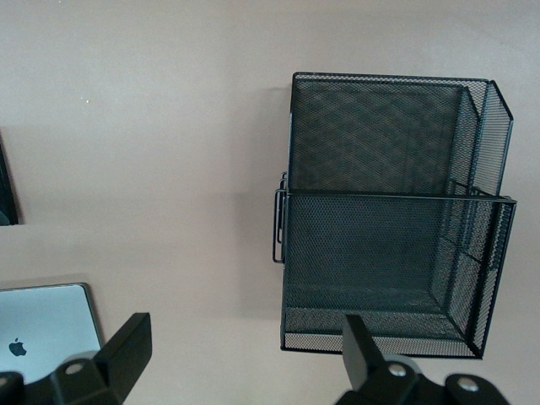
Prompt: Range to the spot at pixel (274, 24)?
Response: about 45.2 centimeters

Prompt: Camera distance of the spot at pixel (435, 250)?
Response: about 51.2 centimeters

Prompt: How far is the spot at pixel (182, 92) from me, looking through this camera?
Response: about 47.8 centimeters

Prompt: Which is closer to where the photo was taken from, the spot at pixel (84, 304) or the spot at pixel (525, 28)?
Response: the spot at pixel (525, 28)

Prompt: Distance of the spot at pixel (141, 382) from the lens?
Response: about 60.5 centimeters

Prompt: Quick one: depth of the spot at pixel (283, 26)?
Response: about 45.2 centimeters

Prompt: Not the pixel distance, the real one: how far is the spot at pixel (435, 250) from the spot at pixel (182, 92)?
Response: about 45.7 centimeters

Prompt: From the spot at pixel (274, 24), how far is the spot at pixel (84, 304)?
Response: about 54.4 centimeters

